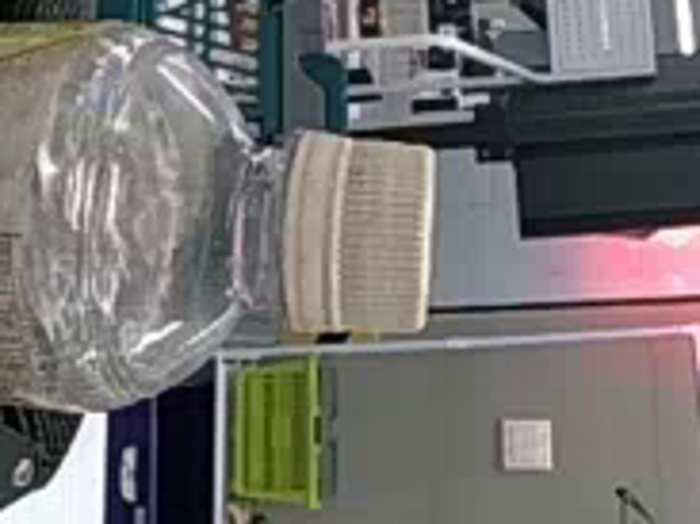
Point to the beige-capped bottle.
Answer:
[147,212]

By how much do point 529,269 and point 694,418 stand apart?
554 mm

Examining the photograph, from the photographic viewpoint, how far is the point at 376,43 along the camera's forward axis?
137.1cm

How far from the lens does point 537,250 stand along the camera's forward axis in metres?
2.23

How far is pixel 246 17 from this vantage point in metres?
0.56

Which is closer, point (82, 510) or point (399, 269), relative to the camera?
point (399, 269)

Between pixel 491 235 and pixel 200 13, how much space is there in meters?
1.75

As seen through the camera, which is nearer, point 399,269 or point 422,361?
point 399,269

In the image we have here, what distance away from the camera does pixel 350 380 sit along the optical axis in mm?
2268

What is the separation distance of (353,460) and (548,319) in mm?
634

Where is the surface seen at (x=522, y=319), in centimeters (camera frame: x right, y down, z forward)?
(45.7, 14.9, 219.5)

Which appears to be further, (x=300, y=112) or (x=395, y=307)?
(x=300, y=112)

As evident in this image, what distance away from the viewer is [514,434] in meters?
2.15

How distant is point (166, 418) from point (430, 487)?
69.8 cm

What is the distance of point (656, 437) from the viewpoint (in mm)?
2077

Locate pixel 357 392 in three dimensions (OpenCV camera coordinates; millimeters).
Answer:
(23, 343, 2258)

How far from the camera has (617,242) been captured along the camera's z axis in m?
2.19

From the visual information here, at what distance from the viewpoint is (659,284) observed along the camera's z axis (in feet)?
7.09
